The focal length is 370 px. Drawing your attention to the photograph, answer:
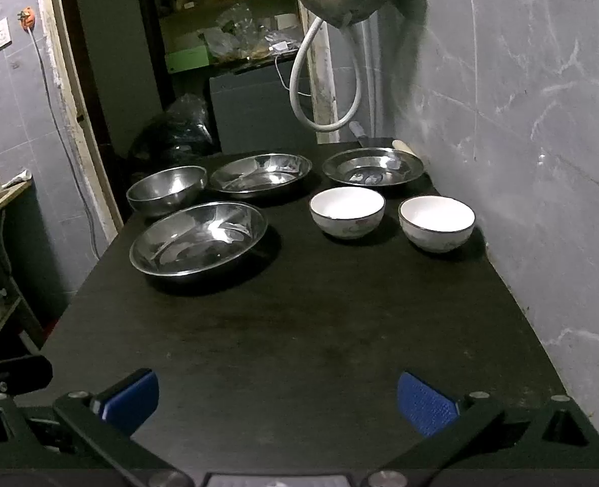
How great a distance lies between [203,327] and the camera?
12.98 inches

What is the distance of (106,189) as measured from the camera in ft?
3.640

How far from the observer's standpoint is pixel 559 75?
21.1cm

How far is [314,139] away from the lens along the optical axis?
1408 millimetres

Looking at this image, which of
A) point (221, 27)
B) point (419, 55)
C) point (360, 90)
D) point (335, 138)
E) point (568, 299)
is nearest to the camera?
point (568, 299)

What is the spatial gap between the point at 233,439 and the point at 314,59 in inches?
37.57

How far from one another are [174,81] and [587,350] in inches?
94.01

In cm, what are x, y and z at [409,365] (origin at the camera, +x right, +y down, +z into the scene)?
(8.5, 9.1, 26.7)

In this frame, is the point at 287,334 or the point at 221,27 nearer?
the point at 287,334

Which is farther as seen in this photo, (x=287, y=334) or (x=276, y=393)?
(x=287, y=334)

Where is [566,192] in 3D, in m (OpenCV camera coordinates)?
(0.206, -0.044, 0.234)

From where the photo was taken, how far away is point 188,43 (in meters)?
2.006

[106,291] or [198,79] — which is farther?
[198,79]

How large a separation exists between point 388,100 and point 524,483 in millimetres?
821

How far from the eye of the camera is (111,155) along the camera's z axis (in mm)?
1150

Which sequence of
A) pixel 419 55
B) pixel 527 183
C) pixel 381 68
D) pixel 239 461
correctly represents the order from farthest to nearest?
1. pixel 381 68
2. pixel 419 55
3. pixel 527 183
4. pixel 239 461

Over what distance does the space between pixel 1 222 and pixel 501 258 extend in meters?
1.342

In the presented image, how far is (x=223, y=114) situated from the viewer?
4.438 ft

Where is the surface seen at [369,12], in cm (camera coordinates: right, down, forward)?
(13.0, -41.8, 57.6)

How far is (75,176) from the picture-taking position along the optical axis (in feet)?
3.396

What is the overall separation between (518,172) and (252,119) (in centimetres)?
119.8

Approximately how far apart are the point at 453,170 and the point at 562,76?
26.7 centimetres

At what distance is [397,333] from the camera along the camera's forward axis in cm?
29.8
